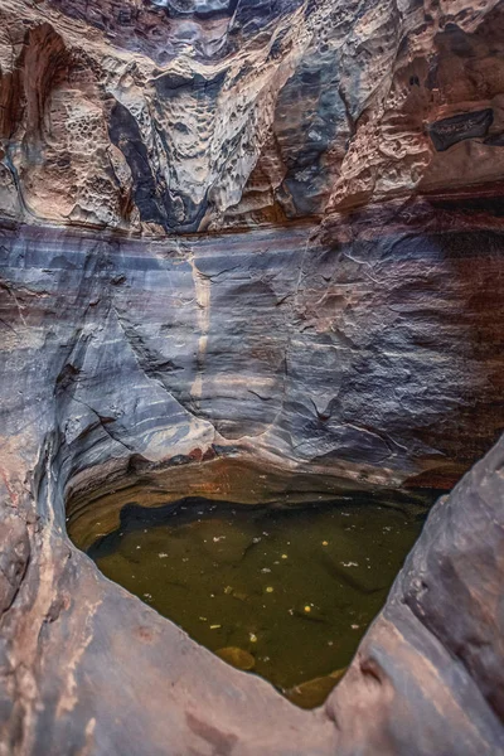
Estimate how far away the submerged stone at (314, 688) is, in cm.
195.2
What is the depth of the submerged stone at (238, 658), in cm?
219.7
